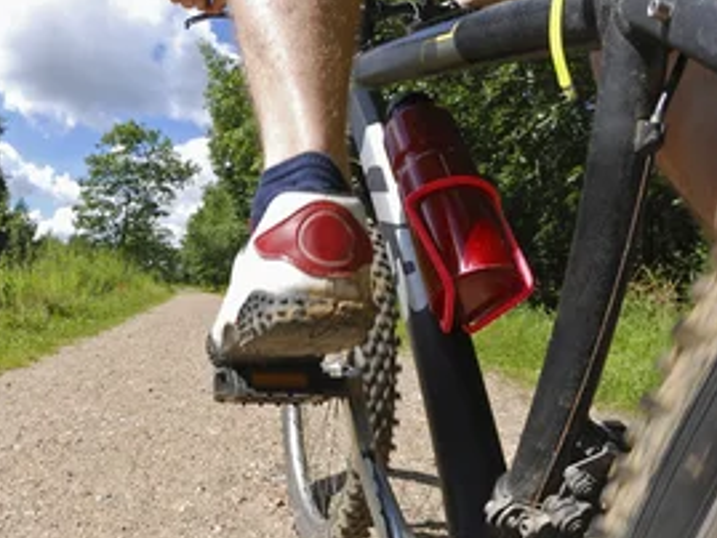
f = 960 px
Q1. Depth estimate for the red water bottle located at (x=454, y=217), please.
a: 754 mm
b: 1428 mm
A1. a: 754 mm

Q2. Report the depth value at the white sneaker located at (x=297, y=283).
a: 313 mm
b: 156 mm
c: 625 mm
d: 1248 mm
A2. c: 625 mm

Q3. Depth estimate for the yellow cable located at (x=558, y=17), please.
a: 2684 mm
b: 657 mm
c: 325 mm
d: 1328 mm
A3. b: 657 mm

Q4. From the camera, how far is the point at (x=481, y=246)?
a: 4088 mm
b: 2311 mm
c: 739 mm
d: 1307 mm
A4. c: 739 mm

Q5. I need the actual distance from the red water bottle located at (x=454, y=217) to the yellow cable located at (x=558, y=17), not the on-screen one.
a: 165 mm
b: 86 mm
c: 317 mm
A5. a: 165 mm

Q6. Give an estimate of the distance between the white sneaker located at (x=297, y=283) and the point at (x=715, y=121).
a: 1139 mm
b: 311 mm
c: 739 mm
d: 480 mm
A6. b: 311 mm

